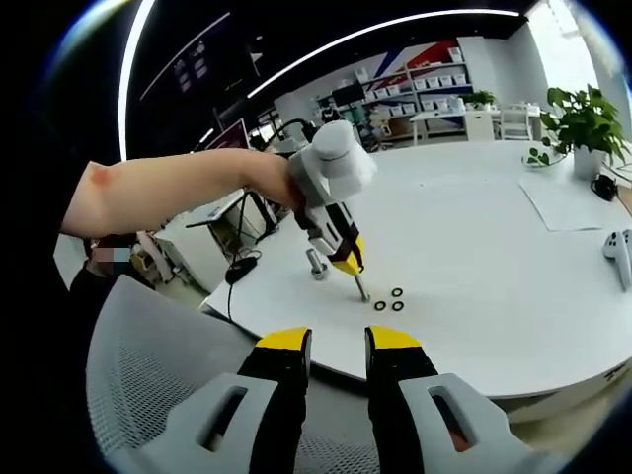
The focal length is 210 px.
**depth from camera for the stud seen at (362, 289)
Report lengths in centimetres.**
Approximately 32.7 centimetres.

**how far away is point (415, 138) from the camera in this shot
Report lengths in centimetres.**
Approximately 277.0 centimetres.

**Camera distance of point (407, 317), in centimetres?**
Approximately 28.0 centimetres.

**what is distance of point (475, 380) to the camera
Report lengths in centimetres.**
Approximately 15.6 centimetres.

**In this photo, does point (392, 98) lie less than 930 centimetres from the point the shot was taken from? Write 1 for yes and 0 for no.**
1

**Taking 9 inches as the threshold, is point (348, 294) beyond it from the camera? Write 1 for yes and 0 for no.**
1

